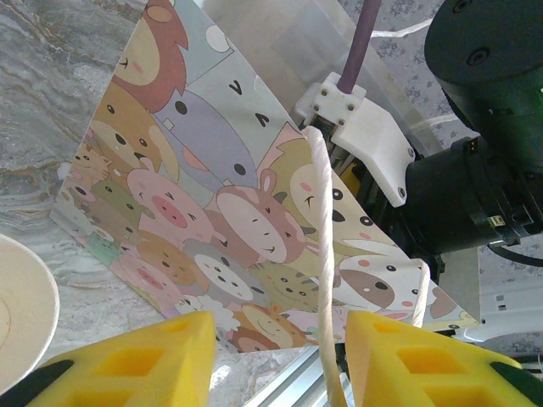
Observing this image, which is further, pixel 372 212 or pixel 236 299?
pixel 236 299

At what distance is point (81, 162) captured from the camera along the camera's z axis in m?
0.211

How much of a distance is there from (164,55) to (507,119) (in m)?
0.126

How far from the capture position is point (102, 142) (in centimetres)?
18.6

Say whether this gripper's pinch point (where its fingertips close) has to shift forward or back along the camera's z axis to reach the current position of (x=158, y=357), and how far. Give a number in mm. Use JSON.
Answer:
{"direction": "back", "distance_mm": 25}

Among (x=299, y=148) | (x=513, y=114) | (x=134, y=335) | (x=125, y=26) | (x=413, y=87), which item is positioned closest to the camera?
(x=134, y=335)

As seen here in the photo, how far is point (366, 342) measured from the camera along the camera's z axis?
0.239 feet

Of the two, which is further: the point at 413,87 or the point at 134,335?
the point at 413,87

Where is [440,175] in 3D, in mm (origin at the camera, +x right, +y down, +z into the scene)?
(85, -14, 170)

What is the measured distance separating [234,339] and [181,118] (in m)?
0.229

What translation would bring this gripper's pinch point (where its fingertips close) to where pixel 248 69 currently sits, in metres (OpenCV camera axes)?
(-0.011, -0.084, 0.028)

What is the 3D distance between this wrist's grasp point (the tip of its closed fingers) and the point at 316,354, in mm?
394

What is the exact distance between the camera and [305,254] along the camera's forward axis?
0.174 metres

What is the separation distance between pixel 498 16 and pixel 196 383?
0.429 ft

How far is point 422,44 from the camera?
68.2 centimetres

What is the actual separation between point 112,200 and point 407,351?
21.2cm

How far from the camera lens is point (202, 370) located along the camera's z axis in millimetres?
80

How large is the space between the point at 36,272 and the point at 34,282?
13mm

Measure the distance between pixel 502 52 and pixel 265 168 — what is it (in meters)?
0.091

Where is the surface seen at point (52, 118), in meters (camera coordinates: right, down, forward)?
(-0.221, -0.085, 0.326)

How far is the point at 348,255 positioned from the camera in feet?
0.520

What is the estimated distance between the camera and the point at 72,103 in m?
0.343

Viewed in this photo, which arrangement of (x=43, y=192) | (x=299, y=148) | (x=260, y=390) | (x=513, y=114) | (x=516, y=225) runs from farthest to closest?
(x=260, y=390), (x=43, y=192), (x=516, y=225), (x=299, y=148), (x=513, y=114)

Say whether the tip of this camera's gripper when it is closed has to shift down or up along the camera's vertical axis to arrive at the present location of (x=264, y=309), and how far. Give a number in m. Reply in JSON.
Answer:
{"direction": "down", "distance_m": 0.040}

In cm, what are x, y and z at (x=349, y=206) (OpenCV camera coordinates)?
(3.0, 0.1, 13.6)

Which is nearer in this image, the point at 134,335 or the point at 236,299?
the point at 134,335

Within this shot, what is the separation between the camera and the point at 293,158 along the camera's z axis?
0.444ft
